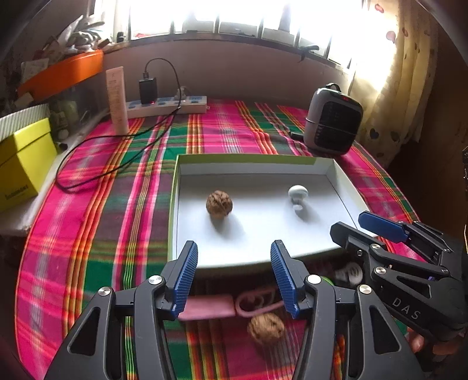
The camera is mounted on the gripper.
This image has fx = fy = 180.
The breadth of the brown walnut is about 2.7 cm.
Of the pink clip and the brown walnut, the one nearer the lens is the pink clip.
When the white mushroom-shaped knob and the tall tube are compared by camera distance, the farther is the tall tube.
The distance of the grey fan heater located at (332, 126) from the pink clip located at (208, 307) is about 34.4 cm.
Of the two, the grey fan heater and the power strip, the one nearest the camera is the grey fan heater.
